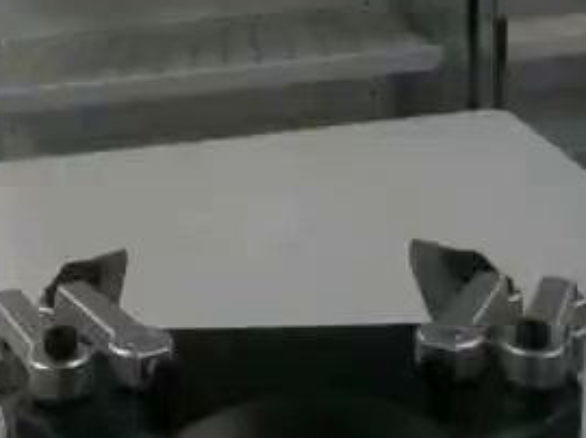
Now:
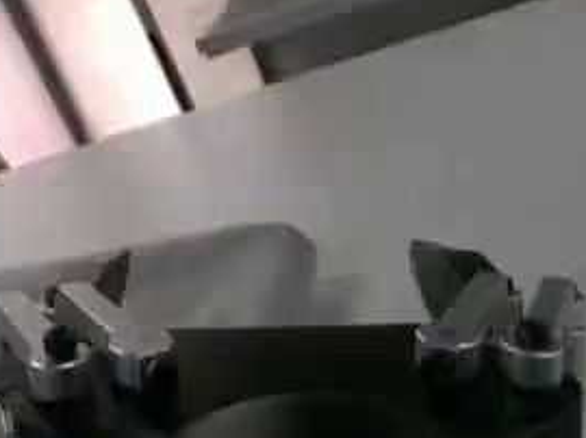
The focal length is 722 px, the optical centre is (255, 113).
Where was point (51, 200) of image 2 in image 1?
out of view
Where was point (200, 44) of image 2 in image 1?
out of view
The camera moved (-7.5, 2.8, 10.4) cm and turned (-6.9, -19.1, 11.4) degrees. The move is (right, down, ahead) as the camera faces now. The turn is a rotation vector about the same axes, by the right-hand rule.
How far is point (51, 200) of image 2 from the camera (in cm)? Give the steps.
Same point in image 1: out of view, so can't triangulate
Depth by eye ≈ 59.3 cm
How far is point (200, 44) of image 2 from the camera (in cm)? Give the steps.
Same point in image 1: out of view, so can't triangulate
Depth by eye ≈ 121.8 cm
